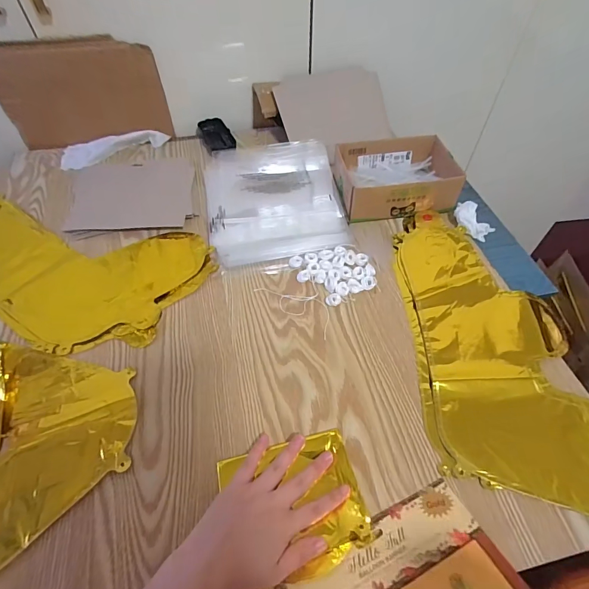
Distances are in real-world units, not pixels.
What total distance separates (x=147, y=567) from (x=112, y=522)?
2.16 inches

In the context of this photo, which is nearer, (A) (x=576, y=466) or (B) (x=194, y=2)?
(A) (x=576, y=466)

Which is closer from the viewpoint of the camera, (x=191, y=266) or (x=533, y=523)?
(x=533, y=523)

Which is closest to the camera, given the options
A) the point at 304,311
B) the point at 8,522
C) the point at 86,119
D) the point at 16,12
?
the point at 8,522

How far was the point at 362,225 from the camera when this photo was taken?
2.005 feet

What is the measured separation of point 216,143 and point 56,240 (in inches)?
13.90

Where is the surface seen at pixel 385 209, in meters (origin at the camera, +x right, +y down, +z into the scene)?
(0.147, -0.137, 0.593)

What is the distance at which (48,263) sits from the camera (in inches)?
22.13

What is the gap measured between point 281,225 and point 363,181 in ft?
0.555

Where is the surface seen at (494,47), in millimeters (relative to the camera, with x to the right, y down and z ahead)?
(462, -570, 847)

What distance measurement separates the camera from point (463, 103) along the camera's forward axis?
0.963 metres

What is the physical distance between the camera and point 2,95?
0.669m

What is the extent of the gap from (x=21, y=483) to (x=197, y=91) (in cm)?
70.9

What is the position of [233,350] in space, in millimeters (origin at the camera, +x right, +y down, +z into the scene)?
(-78, 71, 469)

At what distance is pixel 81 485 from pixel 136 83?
2.703 feet

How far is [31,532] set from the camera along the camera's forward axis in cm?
34.5

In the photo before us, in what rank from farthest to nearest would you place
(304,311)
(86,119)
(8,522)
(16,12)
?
(86,119) > (16,12) > (304,311) > (8,522)

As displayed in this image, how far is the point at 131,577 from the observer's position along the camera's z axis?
33.1cm

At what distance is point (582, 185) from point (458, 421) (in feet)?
4.549

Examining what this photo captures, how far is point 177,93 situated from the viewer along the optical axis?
2.394 feet

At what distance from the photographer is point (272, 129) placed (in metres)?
0.806

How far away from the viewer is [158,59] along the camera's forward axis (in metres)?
0.682
